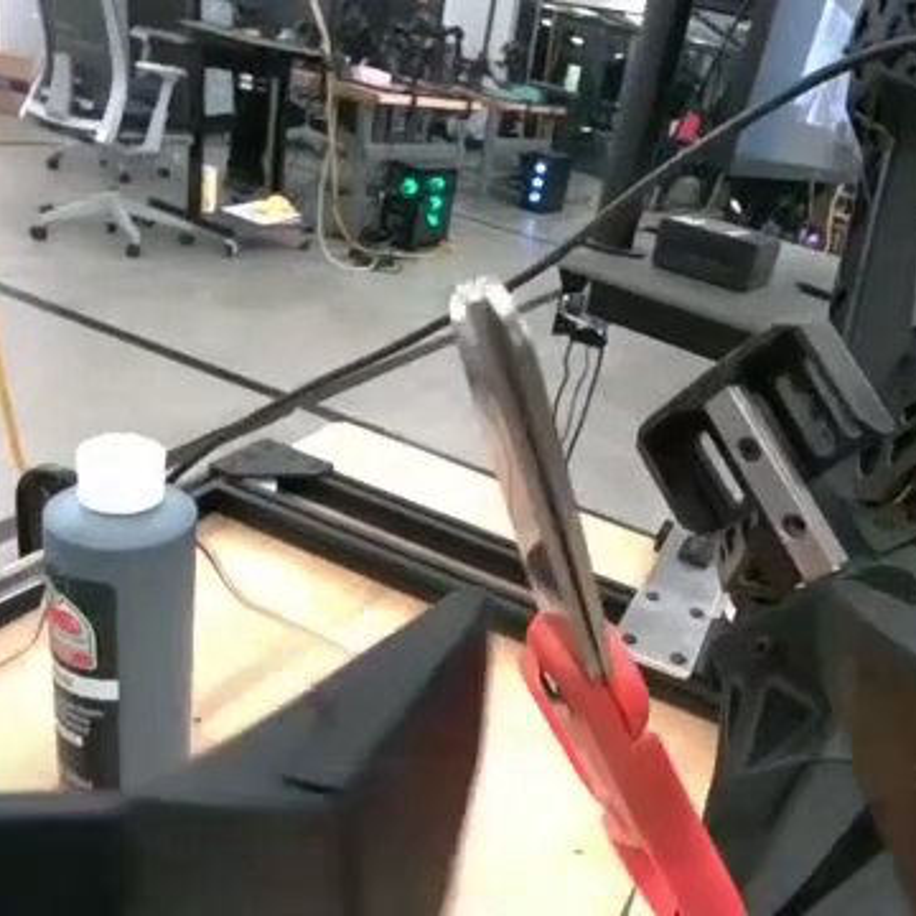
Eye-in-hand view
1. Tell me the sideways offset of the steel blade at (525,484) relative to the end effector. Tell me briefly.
It comes to 0.6 in to the left.
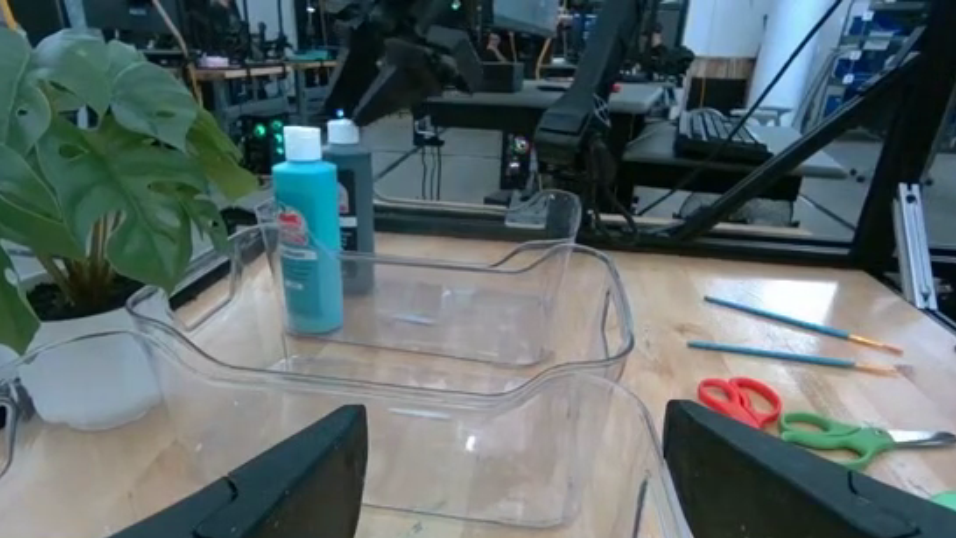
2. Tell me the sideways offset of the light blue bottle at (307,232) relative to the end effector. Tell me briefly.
It comes to 5.0 in to the left.
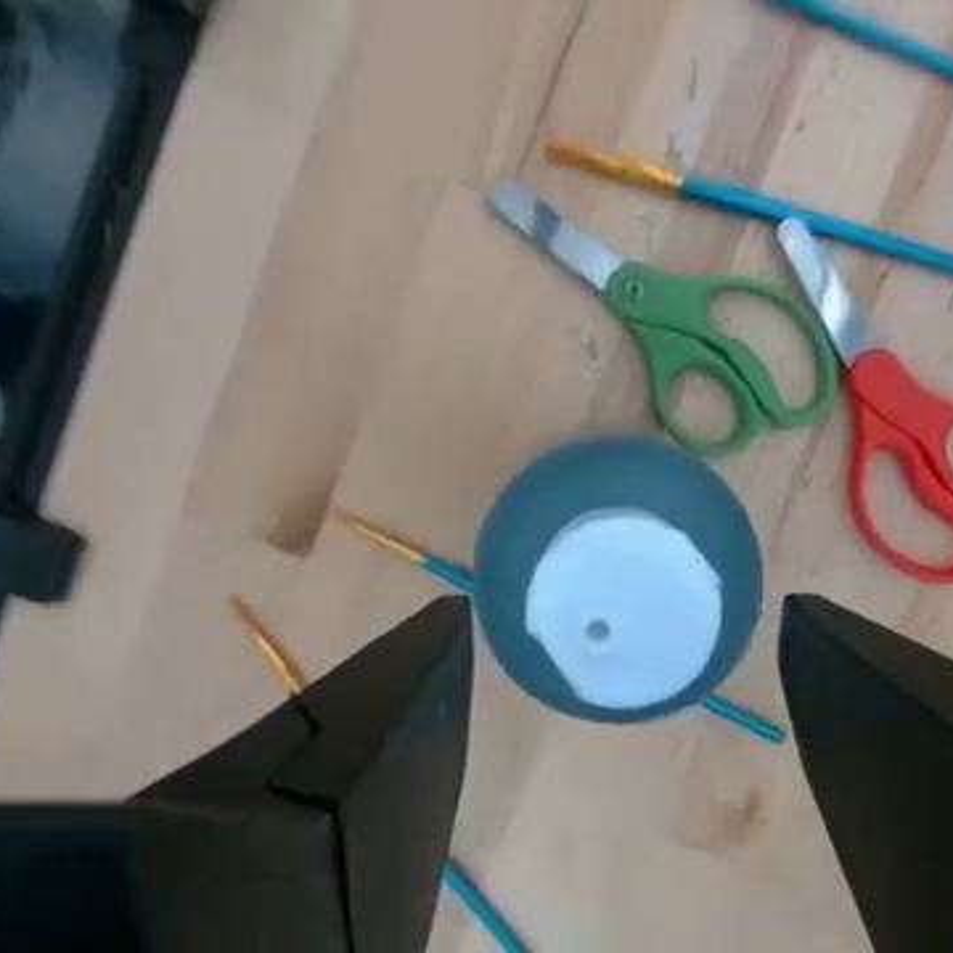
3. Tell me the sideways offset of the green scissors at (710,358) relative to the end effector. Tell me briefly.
It comes to 1.6 in to the right.
